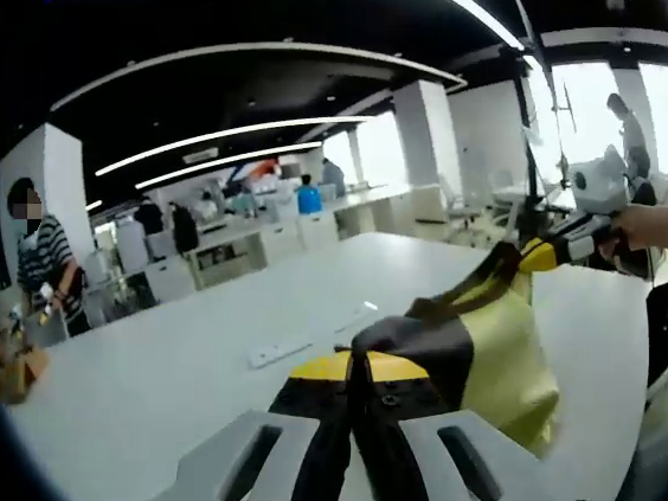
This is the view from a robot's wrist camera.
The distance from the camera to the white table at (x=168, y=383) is 389 mm.
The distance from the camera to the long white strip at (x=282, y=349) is 466 mm.
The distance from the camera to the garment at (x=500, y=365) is 137 mm.
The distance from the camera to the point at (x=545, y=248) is 210 mm.
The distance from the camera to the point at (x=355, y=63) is 2689 mm.
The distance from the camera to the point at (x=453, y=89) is 3580 mm.
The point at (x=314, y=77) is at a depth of 2970 mm.
